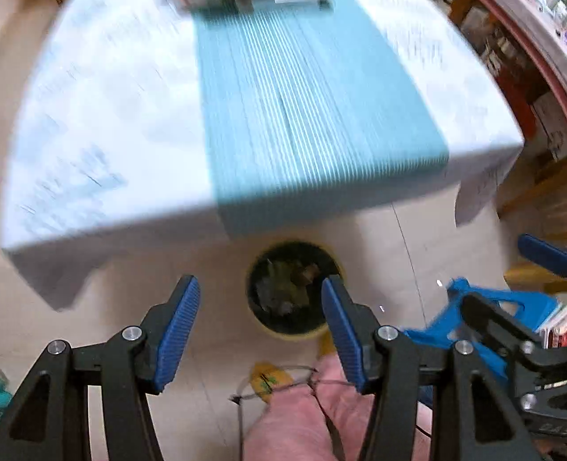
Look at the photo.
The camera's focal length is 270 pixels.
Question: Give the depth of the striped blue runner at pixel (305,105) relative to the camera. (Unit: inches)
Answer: ~8.8 in.

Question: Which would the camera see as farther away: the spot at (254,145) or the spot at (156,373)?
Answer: The spot at (254,145).

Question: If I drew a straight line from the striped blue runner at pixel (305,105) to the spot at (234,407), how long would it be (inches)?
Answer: ~34.6 in.

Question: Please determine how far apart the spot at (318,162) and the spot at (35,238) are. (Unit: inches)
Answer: ~10.3 in.

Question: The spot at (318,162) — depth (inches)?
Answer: ~8.5 in.

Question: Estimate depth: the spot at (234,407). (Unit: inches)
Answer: ~29.3 in.

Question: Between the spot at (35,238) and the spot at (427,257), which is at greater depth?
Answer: The spot at (427,257).

